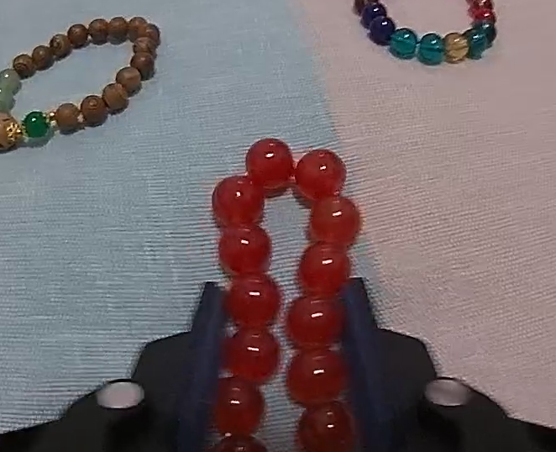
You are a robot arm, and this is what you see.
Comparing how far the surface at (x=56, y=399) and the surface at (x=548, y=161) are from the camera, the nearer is the surface at (x=56, y=399).
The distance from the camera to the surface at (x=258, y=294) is 5 in.
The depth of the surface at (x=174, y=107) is 6 in.
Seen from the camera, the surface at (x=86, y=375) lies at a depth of 4 in.
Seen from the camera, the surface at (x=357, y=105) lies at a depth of 6 in.
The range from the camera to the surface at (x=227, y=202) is 5 in.
